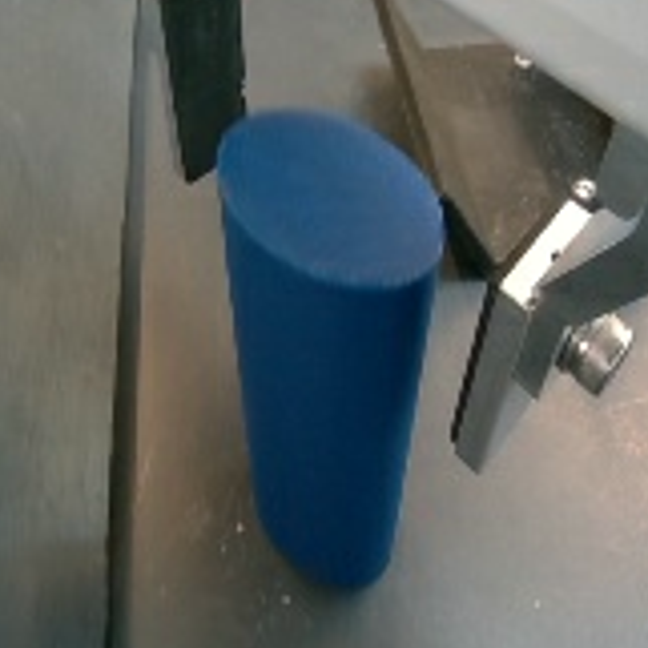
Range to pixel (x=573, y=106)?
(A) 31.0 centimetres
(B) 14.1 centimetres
(A) 31.0 centimetres
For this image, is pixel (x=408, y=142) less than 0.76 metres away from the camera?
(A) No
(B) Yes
(B) Yes
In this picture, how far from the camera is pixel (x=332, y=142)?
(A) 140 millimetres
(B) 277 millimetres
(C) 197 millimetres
(A) 140 millimetres
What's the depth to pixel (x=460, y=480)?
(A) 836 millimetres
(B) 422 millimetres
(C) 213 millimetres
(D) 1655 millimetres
(C) 213 millimetres
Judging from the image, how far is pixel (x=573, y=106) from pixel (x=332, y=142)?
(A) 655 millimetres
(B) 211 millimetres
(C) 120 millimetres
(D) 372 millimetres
(B) 211 millimetres
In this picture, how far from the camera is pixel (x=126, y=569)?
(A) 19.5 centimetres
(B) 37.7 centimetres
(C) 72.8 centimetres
(A) 19.5 centimetres
